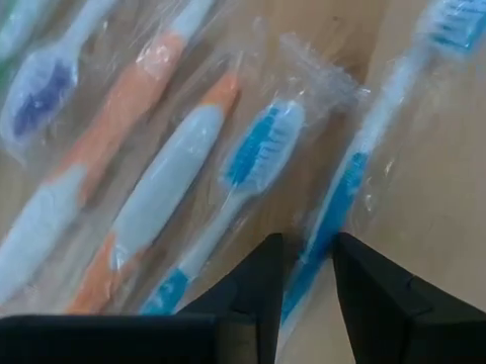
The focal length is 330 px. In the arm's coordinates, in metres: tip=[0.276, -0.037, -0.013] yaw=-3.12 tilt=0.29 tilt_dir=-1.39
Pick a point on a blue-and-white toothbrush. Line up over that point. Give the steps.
Blue-and-white toothbrush: at (456, 19)
Going straight down, the gripper lands at: (313, 242)
Gap right in the picture: about 0.044 m
Gap up in the picture: about 0.070 m
Picture right, in the arm's axes = (cos(yaw), sin(yaw)) = (cos(-3.12), sin(-3.12)) = (-1.000, -0.022)
Picture up, in the arm's axes = (-sin(yaw), cos(yaw)) = (0.022, -1.000)
Move = gap right * picture right + gap up * picture up = 0.044 * (-1.000, -0.022) + 0.070 * (0.022, -1.000) = (-0.042, -0.071) m
New position = tip + move = (0.276, -0.037) + (-0.042, -0.071) = (0.234, -0.108) m
Distance to move = sqrt((-0.042)^2 + (-0.071)^2) = 0.082 m
Lined up already (within 0.02 m)? 0.082 >= 0.02, so no
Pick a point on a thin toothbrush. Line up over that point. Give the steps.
Thin toothbrush: at (44, 85)
Going straight down, the gripper lands at: (313, 242)
Gap right in the picture: about -0.086 m
Gap up in the picture: about 0.051 m
Picture right, in the arm's axes = (cos(yaw), sin(yaw)) = (cos(-3.12), sin(-3.12)) = (-1.000, -0.022)
Picture up, in the arm's axes = (-sin(yaw), cos(yaw)) = (0.022, -1.000)
Move = gap right * picture right + gap up * picture up = -0.086 * (-1.000, -0.022) + 0.051 * (0.022, -1.000) = (0.087, -0.049) m
New position = tip + move = (0.276, -0.037) + (0.087, -0.049) = (0.363, -0.086) m
Distance to move = sqrt(0.087^2 + (-0.049)^2) = 0.100 m
Lined up already (within 0.02 m)? 0.100 >= 0.02, so no
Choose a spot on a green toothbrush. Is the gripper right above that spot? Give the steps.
Green toothbrush: at (5, 49)
Going straight down, the gripper lands at: (313, 242)
Gap right in the picture: about -0.098 m
Gap up in the picture: about 0.062 m
Picture right, in the arm's axes = (cos(yaw), sin(yaw)) = (cos(-3.12), sin(-3.12)) = (-1.000, -0.022)
Picture up, in the arm's axes = (-sin(yaw), cos(yaw)) = (0.022, -1.000)
Move = gap right * picture right + gap up * picture up = -0.098 * (-1.000, -0.022) + 0.062 * (0.022, -1.000) = (0.099, -0.060) m
New position = tip + move = (0.276, -0.037) + (0.099, -0.060) = (0.375, -0.097) m
Distance to move = sqrt(0.099^2 + (-0.060)^2) = 0.116 m
Lined up (within 0.02 m)? 0.116 >= 0.02, so no
